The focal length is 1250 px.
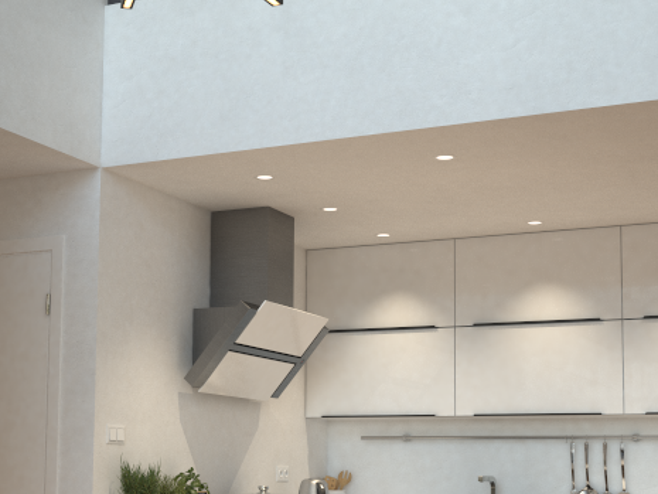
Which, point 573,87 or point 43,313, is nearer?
point 573,87

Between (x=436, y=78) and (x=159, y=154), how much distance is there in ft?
3.90

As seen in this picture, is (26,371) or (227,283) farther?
(227,283)

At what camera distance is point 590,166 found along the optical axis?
5259mm

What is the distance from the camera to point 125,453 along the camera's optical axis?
5.24 meters

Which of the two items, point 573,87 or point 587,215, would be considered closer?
point 573,87

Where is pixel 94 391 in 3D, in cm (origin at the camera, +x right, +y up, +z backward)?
(-96, -59, -507)

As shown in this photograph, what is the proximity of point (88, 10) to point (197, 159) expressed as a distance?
0.79 meters

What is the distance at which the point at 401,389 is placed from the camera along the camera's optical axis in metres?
6.75

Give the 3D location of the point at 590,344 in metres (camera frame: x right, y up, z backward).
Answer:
(1.31, -0.49, -6.40)

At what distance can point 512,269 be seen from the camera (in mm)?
6626

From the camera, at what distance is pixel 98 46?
5.30 metres

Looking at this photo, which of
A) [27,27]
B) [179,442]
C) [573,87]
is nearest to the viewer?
[573,87]

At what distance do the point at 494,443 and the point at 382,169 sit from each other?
7.15 feet

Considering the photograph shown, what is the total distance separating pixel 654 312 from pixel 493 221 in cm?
90

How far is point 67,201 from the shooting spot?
528 cm

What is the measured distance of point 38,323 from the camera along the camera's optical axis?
5239mm

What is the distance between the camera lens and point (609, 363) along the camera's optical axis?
635cm

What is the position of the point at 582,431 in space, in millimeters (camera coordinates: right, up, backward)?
(1326, -969, -6655)

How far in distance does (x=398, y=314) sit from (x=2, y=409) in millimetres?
2399

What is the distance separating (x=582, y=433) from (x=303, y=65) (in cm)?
280

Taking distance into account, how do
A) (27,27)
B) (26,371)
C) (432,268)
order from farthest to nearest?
(432,268), (26,371), (27,27)

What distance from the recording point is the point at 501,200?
588cm
